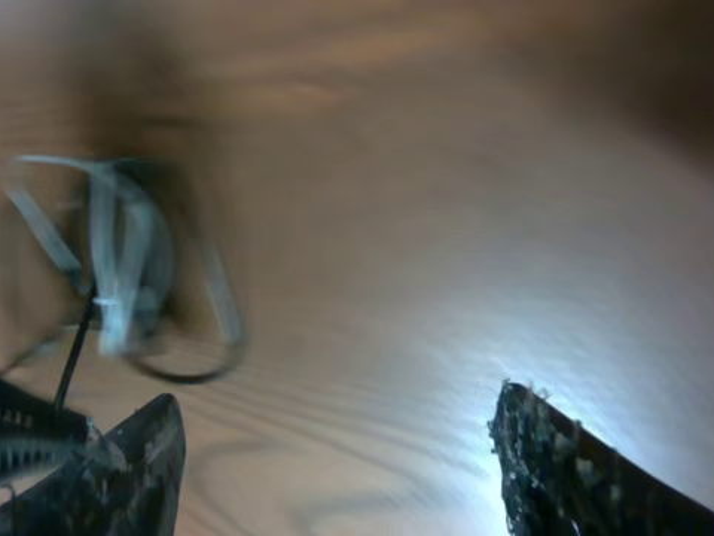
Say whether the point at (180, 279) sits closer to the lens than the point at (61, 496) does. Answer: no
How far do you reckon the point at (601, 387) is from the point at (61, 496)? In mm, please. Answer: roughly 171 mm
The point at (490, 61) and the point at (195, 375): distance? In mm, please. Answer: roughly 246 mm
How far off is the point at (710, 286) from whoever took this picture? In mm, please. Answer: roughly 154 mm
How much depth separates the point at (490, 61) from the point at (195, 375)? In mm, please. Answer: roughly 129 mm
